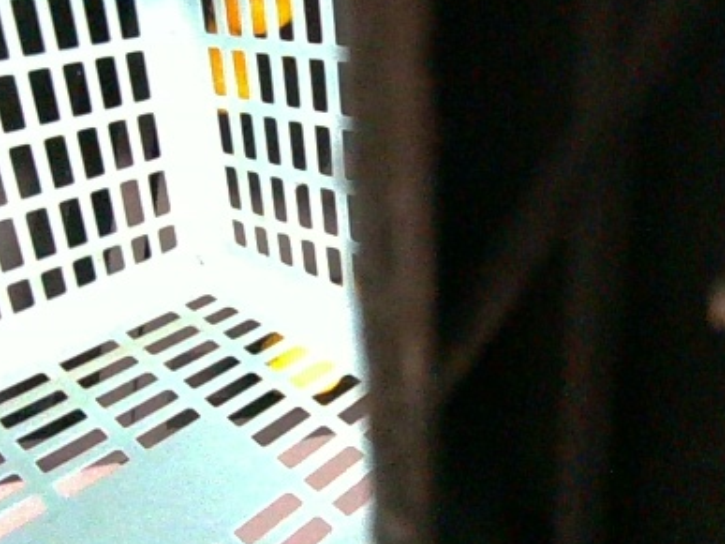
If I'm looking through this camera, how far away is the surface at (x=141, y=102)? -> 0.323 m.
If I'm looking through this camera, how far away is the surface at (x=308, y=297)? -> 0.326 m.
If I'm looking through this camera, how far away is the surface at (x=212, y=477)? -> 0.272 m.
